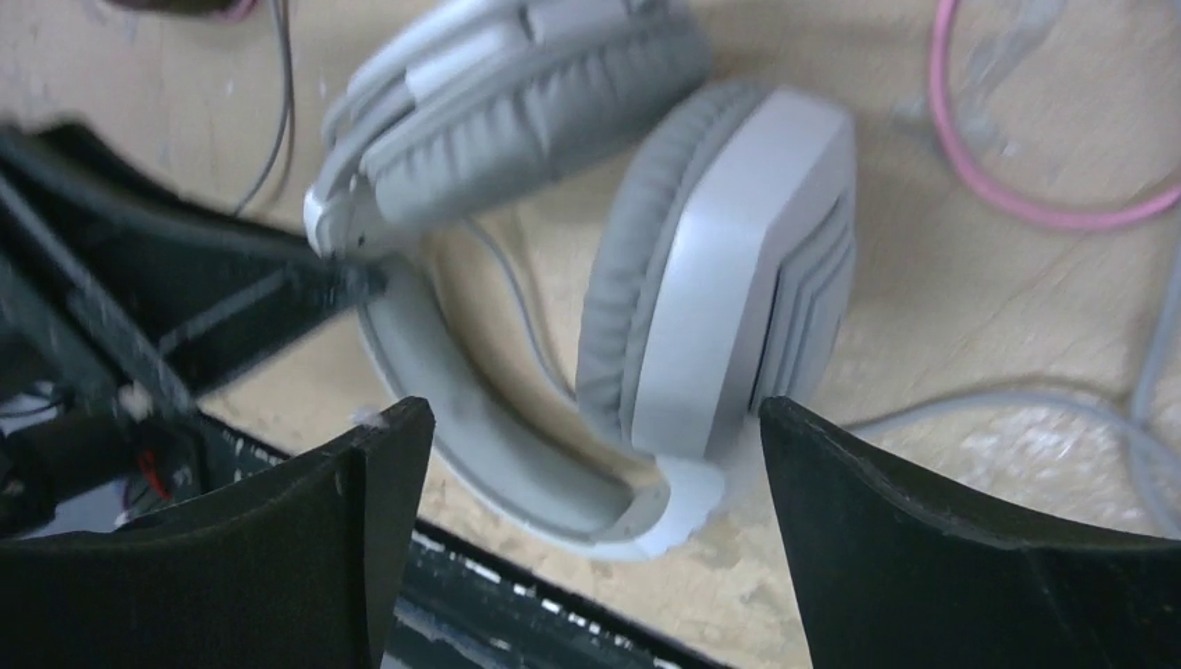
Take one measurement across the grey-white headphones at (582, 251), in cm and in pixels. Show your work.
Physical size ~ 14.4 cm
Opposite edges: (345, 93), (800, 398)
Apparent size = sqrt((800 - 345)**2 + (398 - 93)**2) = 548 px
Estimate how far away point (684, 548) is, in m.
0.277
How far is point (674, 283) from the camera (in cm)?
12.9
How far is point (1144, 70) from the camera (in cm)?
15.9
